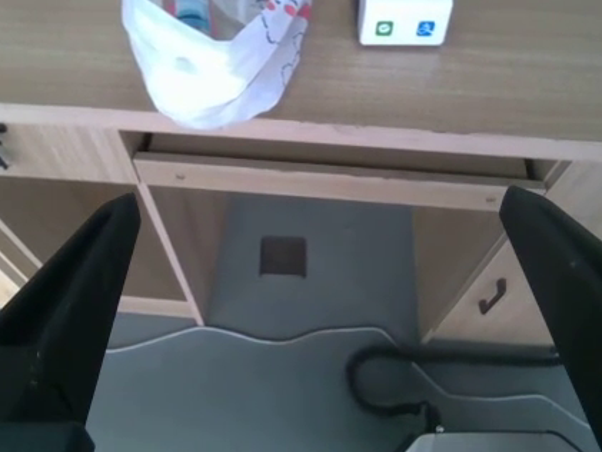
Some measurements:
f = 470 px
Please tell me the depth of point column 443, row 49 as seen from the camera.

about 55 centimeters

What distance is there between point column 396, row 318 and point column 443, row 49?

about 72 centimeters

Point column 188, row 203 is how far from the camera?

about 86 centimeters

